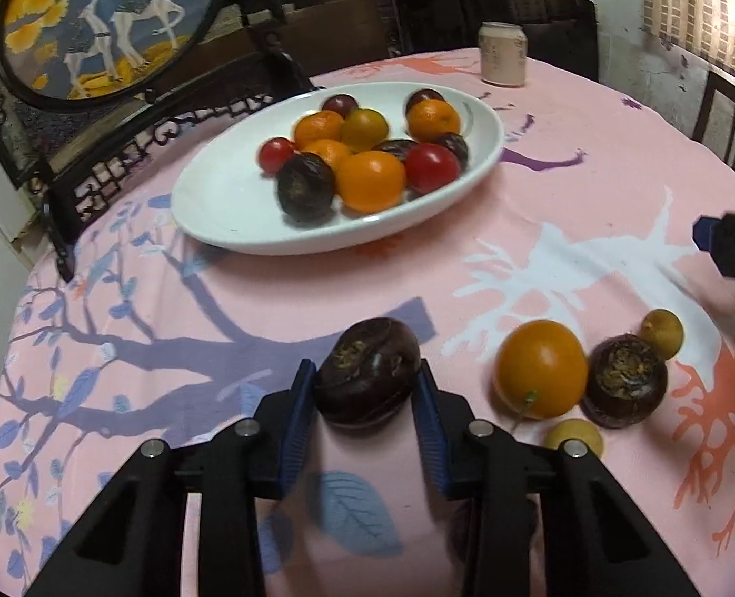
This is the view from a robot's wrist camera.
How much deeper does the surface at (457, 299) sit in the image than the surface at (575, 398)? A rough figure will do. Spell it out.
Six centimetres
